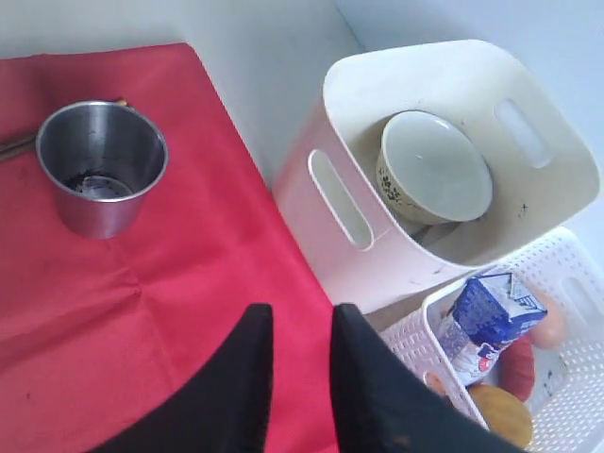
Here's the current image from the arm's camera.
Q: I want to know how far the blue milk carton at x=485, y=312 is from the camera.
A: roughly 34.1 centimetres
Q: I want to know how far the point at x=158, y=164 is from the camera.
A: roughly 32.3 centimetres
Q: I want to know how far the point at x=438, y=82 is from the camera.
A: roughly 45.4 centimetres
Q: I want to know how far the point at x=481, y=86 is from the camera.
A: roughly 46.0 centimetres
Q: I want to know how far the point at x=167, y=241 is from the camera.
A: roughly 36.6 centimetres
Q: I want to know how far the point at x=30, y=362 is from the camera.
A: roughly 29.5 centimetres
